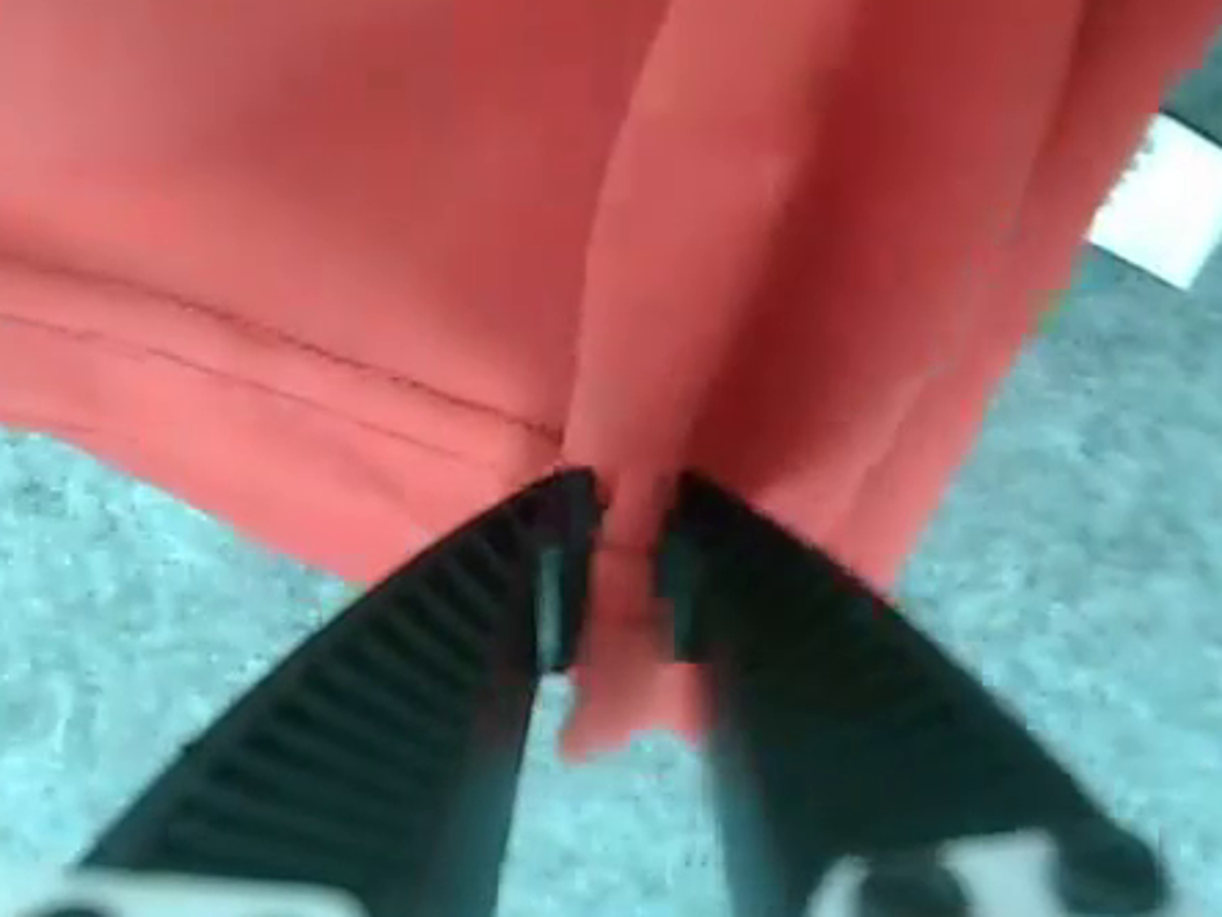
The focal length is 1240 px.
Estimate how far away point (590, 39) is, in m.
0.130
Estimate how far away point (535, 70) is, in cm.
13.1
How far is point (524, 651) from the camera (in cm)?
11.2
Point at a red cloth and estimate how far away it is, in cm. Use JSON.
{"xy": [433, 67], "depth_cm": 13.2}
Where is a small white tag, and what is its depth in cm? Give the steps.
Location: (1184, 191)
Edges: (1140, 264), (1212, 144)
Span in pixels = √((1212 − 1140)² + (264 − 144)²) = 140 px
Actual span ≈ 1.4 cm
Distance from the camera = focal length × actual span / span in pixels = 1240 × 1.4 / 140 = 12.4 cm
